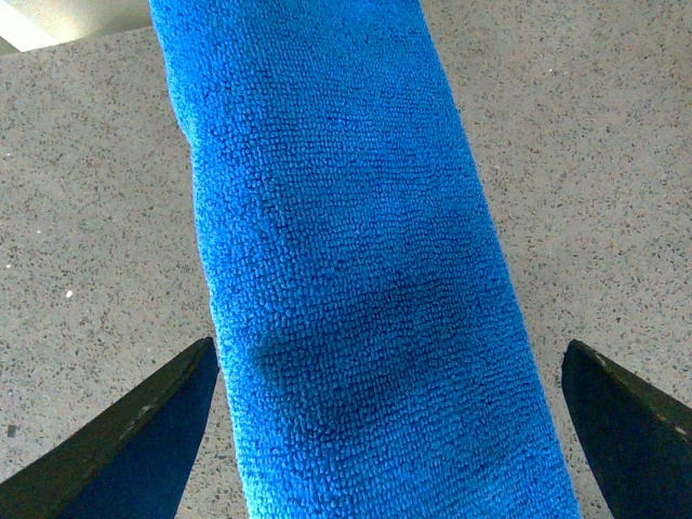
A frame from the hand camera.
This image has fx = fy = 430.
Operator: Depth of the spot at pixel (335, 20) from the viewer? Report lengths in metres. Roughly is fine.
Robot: 0.15 m
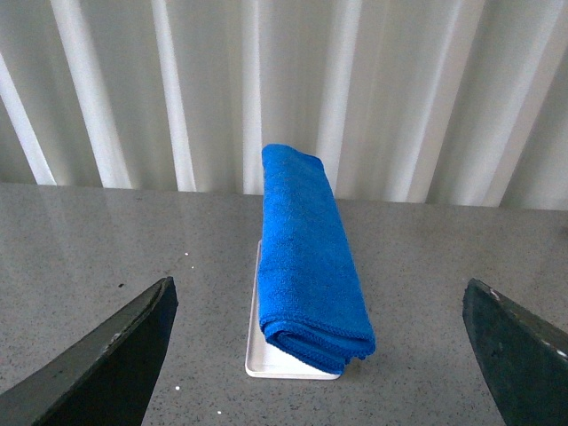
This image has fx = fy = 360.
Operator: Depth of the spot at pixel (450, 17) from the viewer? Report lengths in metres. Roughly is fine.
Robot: 0.55 m
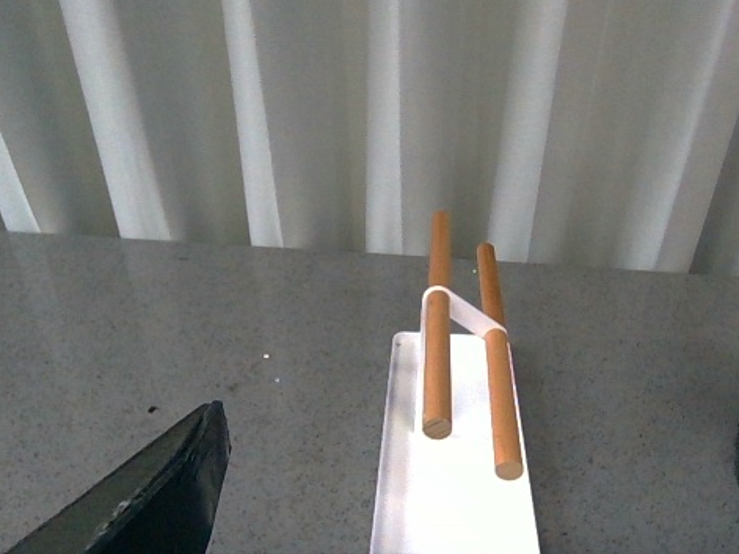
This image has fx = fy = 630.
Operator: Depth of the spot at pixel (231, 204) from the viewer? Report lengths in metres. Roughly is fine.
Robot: 0.79 m
